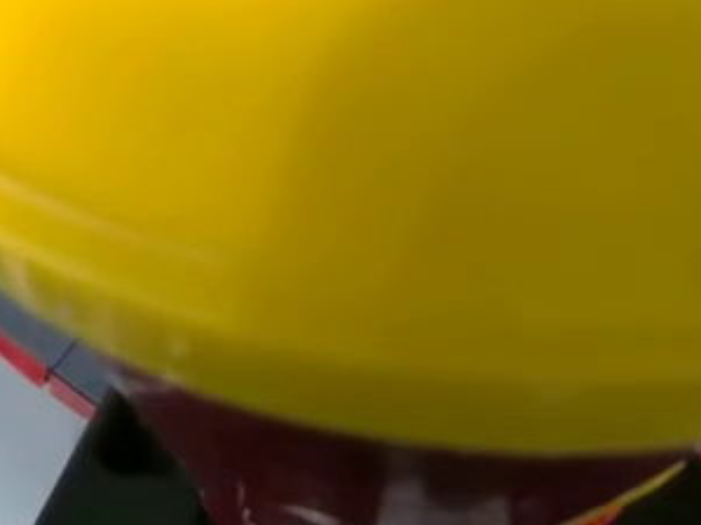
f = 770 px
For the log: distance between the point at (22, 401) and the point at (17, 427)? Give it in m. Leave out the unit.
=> 0.04
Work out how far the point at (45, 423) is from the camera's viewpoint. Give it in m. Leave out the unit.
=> 1.26
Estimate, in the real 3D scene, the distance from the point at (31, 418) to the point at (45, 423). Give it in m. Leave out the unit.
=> 0.03
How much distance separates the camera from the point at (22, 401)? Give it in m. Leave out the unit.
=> 1.28
